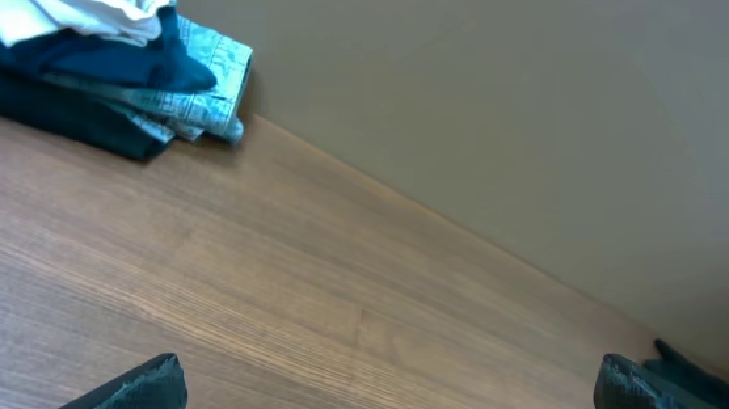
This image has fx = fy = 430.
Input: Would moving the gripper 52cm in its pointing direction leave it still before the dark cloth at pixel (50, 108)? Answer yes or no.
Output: no
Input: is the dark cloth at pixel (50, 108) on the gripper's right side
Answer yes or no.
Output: no
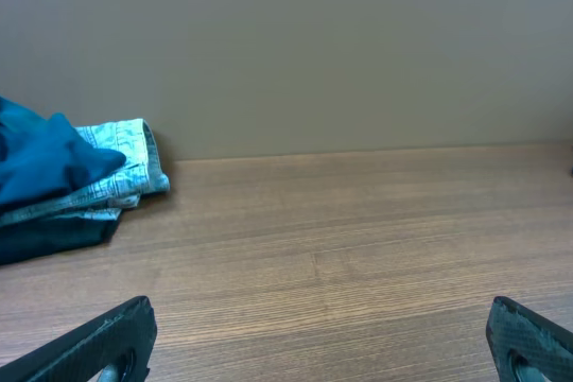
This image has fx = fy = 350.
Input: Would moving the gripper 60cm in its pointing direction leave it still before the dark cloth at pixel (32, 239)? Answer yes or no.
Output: no
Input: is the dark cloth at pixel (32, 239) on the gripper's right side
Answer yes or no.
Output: no
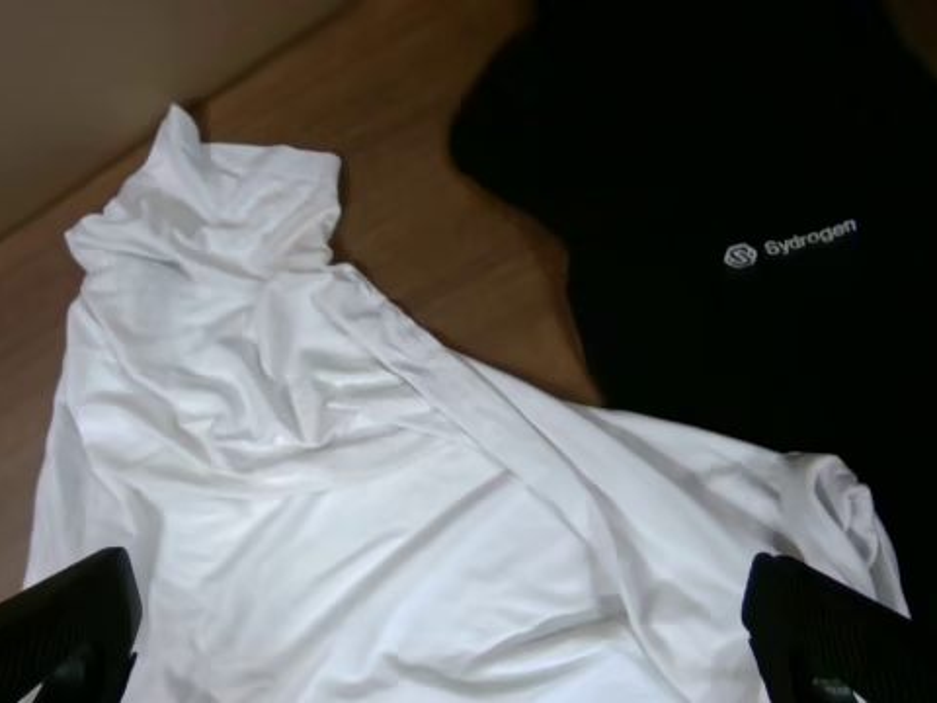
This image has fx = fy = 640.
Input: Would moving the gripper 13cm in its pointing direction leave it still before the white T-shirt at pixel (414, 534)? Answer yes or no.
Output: yes
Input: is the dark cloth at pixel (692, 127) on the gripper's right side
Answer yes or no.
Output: yes
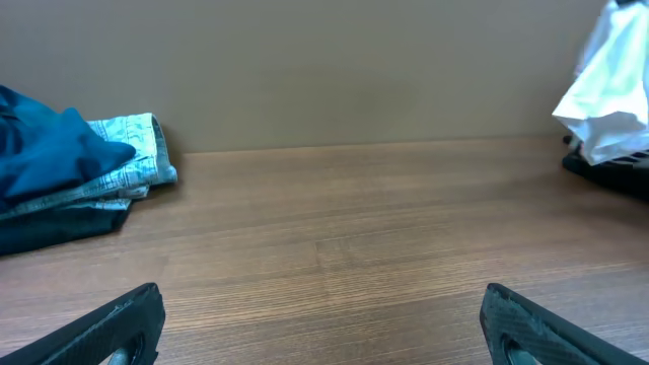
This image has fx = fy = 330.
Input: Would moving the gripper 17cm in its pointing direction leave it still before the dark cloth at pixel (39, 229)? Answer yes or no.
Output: yes
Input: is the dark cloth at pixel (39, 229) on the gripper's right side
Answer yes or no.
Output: no
